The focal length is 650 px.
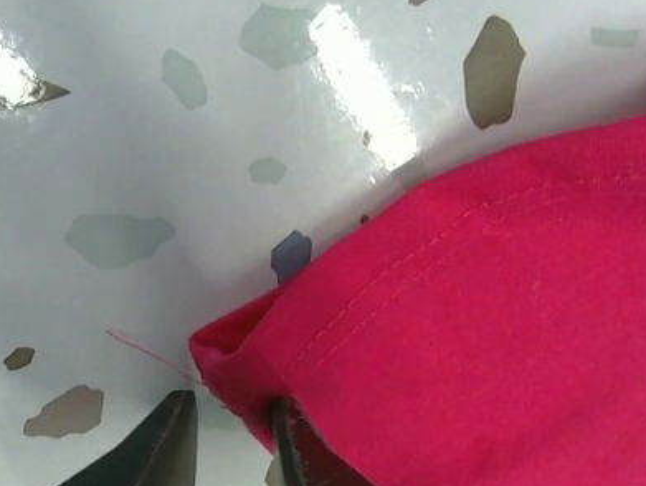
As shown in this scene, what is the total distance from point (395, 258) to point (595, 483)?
96mm

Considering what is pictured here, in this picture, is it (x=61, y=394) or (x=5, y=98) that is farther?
(x=61, y=394)

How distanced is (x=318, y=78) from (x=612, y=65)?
6.1 cm

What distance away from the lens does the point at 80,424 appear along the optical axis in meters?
0.143

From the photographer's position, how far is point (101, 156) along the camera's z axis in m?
0.124

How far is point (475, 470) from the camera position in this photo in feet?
0.549

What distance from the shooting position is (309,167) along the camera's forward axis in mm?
134

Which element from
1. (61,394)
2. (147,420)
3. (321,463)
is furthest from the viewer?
(61,394)

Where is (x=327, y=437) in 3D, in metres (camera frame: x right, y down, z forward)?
(0.001, 0.047, 0.152)

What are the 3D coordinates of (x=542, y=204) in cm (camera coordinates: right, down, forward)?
(4.6, -0.8, 14.2)

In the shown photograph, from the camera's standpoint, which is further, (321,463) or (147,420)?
(147,420)

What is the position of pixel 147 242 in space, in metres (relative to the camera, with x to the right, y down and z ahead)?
(-0.036, 0.000, 0.132)

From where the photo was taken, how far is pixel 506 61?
0.442 ft

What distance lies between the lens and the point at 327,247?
140 millimetres

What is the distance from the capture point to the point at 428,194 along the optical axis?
138 millimetres

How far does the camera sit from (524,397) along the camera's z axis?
162 millimetres

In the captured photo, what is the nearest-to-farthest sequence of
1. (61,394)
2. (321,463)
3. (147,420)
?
(321,463), (147,420), (61,394)

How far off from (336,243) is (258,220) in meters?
0.018

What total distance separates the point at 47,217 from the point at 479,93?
0.091 metres

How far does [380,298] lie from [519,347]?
39 mm

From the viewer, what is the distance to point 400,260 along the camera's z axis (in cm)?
14.1

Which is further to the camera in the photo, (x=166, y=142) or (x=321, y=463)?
(x=166, y=142)

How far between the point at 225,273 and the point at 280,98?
0.125ft
